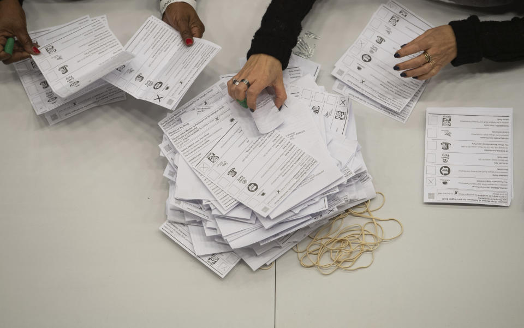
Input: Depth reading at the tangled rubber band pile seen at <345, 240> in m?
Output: ~1.29 m
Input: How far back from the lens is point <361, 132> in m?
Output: ~1.35 m
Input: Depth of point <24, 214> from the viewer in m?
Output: ~1.32 m
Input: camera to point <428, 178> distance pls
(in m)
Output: ~1.31 m
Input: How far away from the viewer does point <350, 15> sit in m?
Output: ~1.44 m
